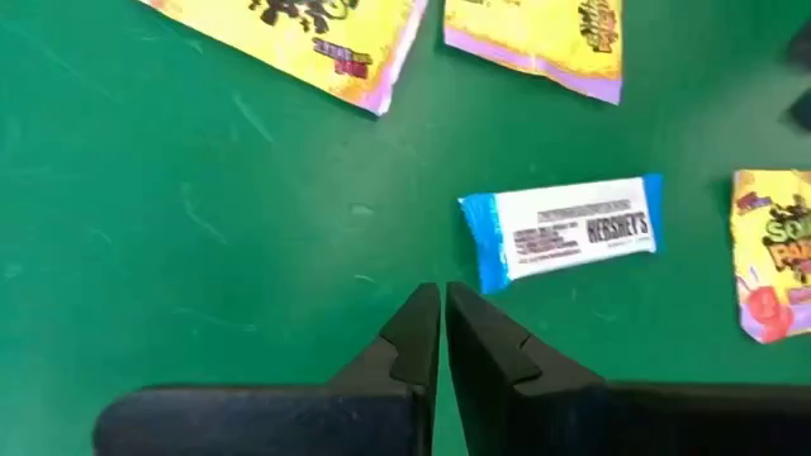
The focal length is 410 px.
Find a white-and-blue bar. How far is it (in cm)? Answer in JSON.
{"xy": [565, 231], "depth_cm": 14.8}
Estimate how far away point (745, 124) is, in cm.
20.9
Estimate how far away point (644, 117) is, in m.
0.18
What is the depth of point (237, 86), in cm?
12.2
